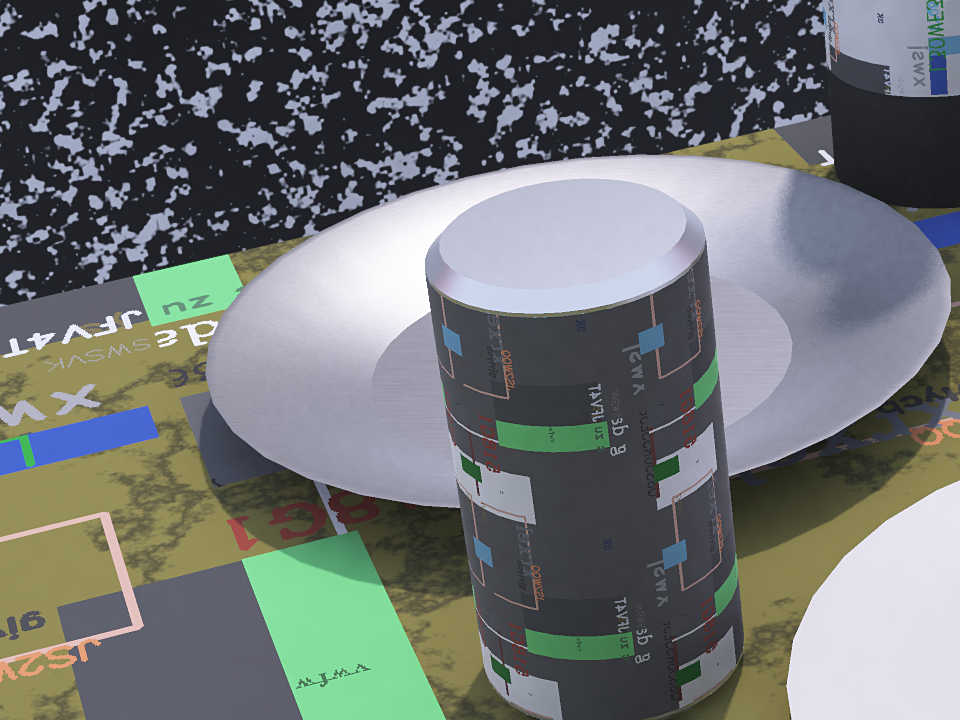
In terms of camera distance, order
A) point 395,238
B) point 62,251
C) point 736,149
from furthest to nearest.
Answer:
1. point 62,251
2. point 736,149
3. point 395,238

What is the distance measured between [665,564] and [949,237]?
27.2 cm

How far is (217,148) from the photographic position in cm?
122.0

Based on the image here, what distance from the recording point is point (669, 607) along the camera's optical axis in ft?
2.130

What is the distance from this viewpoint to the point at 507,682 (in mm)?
671

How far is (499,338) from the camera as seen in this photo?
616mm

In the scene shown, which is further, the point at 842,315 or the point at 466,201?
the point at 466,201

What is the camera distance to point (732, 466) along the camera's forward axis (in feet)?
2.398

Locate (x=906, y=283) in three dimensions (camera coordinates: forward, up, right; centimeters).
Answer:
(81.6, 2.3, 12.8)

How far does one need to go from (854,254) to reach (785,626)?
0.182m

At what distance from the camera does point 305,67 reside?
1.214 m

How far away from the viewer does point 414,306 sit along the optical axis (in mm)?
870

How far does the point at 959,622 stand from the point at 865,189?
26.6 centimetres

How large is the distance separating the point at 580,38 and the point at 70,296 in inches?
15.44

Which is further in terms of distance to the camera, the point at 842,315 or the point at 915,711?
the point at 842,315

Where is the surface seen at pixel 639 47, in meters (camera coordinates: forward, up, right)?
(1.254, 0.144, 0.073)

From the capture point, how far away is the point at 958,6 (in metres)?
0.863
